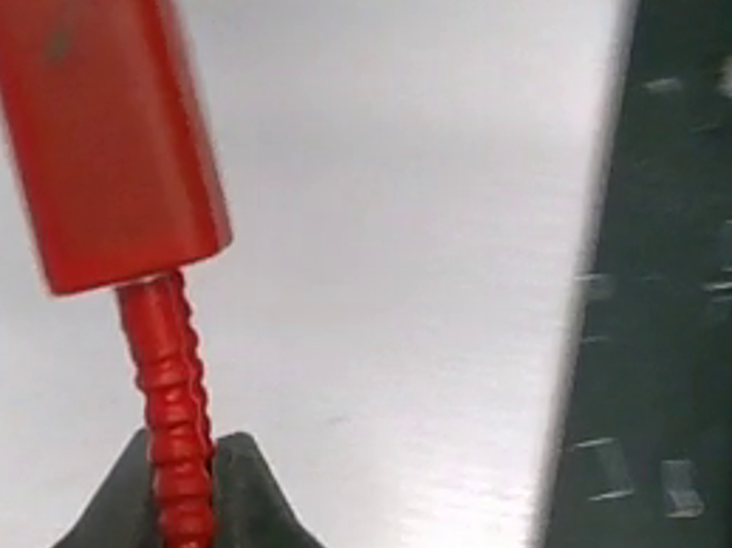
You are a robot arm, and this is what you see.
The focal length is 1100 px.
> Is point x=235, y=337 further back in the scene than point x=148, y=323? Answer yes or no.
Yes.
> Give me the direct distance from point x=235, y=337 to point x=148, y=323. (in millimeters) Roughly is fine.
Roughly 159mm.
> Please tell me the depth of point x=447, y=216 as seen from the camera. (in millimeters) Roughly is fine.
Roughly 260mm.
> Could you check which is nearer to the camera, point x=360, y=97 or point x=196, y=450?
Point x=196, y=450.
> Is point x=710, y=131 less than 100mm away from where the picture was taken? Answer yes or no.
No.
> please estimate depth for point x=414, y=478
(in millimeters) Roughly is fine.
Roughly 240mm.
